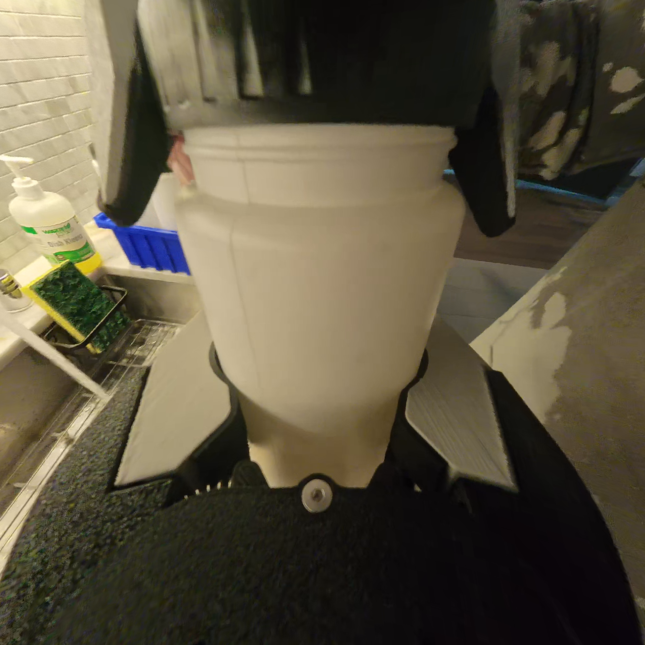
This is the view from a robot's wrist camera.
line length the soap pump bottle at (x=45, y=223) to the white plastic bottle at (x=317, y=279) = 62.1 cm.
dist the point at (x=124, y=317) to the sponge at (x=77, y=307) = 8.7 cm.
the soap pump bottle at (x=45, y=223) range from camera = 44.4 cm.
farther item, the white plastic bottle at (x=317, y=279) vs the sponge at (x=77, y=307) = The sponge.
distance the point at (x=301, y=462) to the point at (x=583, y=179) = 536.8 cm.
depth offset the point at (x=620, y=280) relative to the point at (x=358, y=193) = 10.0 cm.
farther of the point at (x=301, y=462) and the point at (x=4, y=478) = The point at (x=4, y=478).
